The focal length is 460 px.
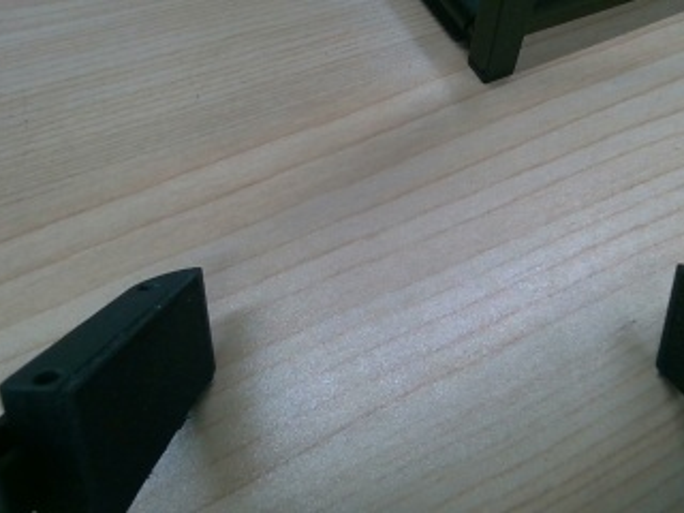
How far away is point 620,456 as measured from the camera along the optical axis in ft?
0.212

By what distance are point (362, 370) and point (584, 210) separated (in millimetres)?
51

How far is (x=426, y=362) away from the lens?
0.240 ft

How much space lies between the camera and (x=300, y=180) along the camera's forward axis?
0.091 m

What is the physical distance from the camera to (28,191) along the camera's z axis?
94 millimetres

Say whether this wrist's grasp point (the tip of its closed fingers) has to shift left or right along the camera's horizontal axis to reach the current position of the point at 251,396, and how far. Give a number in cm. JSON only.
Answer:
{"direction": "left", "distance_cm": 3.5}

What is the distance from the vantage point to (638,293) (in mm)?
75

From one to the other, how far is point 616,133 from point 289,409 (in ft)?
0.272

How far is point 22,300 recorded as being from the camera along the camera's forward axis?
8.4 centimetres

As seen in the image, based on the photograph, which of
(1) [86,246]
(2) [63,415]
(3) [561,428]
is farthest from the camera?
(1) [86,246]

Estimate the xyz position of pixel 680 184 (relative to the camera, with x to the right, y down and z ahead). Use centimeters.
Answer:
(6.6, -1.4, 8.4)

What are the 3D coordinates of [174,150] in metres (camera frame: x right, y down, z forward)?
(-0.033, -0.021, 0.096)

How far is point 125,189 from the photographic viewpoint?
9.3 cm

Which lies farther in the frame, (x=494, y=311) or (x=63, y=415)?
(x=494, y=311)

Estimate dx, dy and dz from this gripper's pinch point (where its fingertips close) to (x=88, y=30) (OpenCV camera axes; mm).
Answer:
(-80, -60, 3)

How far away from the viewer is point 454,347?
7.4cm

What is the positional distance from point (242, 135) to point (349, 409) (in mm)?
59

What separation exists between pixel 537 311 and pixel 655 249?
2.6 cm

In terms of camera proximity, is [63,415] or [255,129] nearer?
[63,415]

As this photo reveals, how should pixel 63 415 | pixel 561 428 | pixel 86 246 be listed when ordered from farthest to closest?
1. pixel 86 246
2. pixel 561 428
3. pixel 63 415

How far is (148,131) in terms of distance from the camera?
0.099 meters

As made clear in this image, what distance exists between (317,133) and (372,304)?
0.039 meters

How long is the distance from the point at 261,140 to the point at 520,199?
0.173 ft

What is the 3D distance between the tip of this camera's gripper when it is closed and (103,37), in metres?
0.096

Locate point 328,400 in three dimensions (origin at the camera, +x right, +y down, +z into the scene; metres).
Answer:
(-0.002, 0.022, 0.072)

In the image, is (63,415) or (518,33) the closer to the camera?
(63,415)

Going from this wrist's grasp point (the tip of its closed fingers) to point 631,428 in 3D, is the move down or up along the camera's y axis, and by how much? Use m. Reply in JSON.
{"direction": "down", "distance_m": 0.020}
